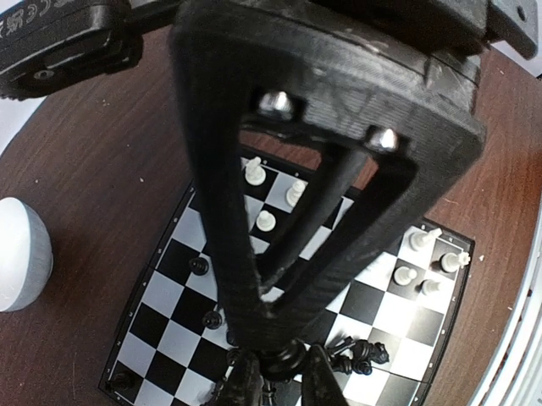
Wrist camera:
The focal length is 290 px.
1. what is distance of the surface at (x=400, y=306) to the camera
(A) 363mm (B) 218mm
B
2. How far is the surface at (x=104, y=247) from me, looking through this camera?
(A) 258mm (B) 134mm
A
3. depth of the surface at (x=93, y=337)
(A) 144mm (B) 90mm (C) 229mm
C
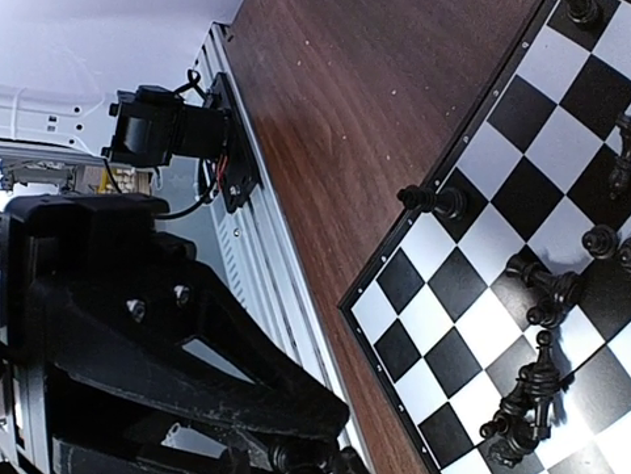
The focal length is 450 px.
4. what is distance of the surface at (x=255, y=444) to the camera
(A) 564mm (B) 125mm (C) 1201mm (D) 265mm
B
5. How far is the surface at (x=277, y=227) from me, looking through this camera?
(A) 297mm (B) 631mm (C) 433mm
C
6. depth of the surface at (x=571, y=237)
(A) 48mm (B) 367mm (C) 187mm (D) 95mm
C
